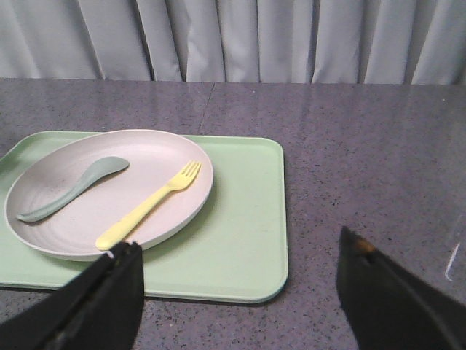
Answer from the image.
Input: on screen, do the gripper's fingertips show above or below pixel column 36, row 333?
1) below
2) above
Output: 2
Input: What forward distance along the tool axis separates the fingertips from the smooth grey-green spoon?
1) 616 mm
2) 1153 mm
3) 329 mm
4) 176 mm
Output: 3
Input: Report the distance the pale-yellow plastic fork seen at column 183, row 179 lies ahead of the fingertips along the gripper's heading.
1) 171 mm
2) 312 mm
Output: 2
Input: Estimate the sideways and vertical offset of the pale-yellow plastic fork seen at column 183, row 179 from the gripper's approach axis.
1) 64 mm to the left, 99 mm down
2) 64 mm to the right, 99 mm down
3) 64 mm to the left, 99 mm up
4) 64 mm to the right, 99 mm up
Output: 1
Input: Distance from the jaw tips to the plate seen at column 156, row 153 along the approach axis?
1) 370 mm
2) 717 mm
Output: 1
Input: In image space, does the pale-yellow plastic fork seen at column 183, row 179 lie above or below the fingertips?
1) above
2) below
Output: 1
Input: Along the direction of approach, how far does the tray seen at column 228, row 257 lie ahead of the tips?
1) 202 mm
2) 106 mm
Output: 1
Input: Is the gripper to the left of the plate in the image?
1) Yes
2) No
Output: 2
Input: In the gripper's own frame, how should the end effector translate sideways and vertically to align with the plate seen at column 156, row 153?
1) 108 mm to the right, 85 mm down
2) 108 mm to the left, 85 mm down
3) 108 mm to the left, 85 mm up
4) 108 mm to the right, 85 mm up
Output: 2
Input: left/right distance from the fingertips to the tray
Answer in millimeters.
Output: 6 mm to the left
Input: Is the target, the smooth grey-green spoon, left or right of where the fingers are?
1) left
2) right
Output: 1
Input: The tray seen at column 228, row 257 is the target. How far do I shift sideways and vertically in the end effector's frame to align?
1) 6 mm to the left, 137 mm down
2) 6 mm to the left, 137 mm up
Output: 1
